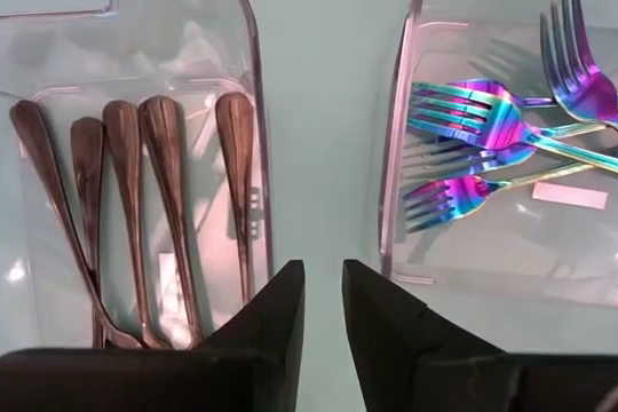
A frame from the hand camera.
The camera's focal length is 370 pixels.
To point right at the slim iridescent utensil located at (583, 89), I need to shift 135 mm to the right and 49 mm up.
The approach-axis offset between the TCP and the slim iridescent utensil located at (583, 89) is 93 mm.
